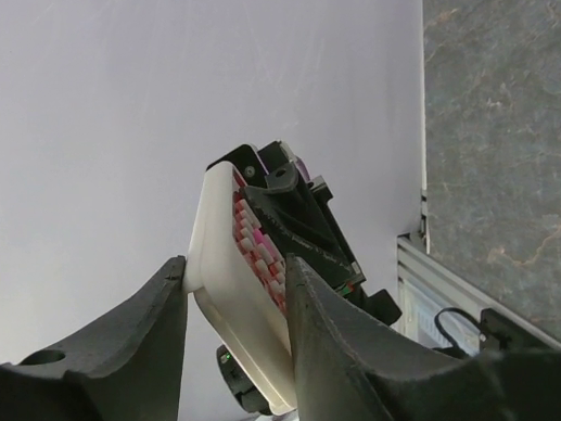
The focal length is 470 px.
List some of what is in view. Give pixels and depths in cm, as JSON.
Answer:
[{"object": "white keyboard", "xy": [240, 277], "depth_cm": 13.1}]

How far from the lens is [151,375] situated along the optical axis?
0.08m

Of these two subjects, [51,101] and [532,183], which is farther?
[51,101]

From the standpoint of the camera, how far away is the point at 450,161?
60.5cm

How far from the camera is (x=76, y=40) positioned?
567 mm

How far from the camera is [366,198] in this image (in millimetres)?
746

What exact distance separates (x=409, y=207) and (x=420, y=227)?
37mm

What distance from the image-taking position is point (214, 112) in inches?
25.24

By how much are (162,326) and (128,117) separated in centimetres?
56.6

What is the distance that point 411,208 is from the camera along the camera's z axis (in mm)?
770

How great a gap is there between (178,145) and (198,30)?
15.3 centimetres

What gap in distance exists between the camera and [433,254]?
2.259 feet

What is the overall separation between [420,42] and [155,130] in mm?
370

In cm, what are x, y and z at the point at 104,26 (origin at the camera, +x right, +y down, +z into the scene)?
(-22.1, -23.2, 57.2)

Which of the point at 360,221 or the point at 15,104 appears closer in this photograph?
the point at 15,104

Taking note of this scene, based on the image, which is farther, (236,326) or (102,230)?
(102,230)

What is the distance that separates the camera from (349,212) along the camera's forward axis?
74.6cm

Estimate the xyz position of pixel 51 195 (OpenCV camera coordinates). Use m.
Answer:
(-0.310, -0.020, 0.610)
